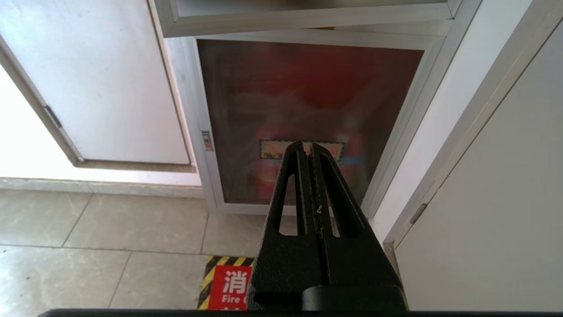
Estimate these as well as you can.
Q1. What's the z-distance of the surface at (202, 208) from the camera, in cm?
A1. 141.4 centimetres.

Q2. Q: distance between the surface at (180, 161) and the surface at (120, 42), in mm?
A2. 556 millimetres.

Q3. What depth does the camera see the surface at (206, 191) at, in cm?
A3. 111.0 centimetres.

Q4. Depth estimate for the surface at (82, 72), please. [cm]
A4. 100.3 centimetres.

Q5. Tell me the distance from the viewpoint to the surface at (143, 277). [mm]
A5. 1168 millimetres.

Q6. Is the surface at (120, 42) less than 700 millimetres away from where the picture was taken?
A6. No.

